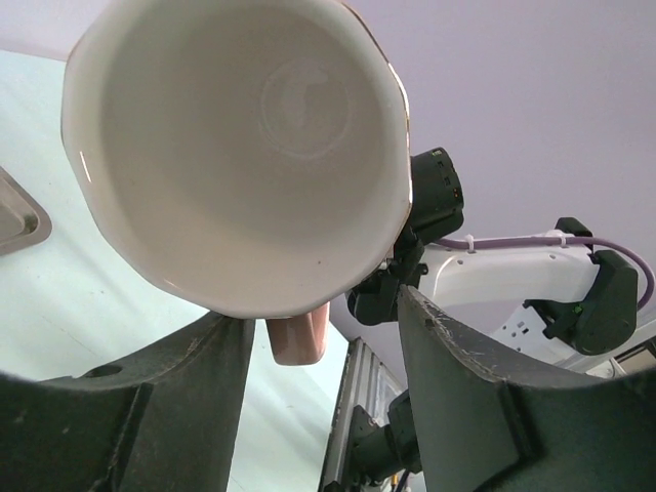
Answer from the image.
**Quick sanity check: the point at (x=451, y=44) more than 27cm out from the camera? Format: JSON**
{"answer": true}

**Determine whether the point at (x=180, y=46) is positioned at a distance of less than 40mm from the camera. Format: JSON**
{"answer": false}

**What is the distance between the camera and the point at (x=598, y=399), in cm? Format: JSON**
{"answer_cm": 4.2}

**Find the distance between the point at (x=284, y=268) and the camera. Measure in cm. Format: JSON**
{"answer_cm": 11.5}

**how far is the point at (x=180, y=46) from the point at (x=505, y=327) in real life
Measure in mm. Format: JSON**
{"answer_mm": 484}

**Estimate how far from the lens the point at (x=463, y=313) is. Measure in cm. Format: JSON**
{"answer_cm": 82.3}

